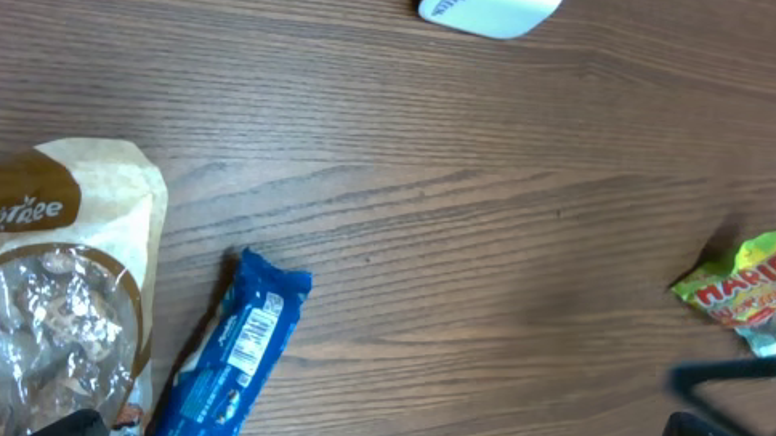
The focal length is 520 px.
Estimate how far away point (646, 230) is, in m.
0.466
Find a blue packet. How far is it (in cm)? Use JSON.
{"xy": [222, 375], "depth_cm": 29.2}
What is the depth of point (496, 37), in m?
0.390
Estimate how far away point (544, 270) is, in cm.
42.3
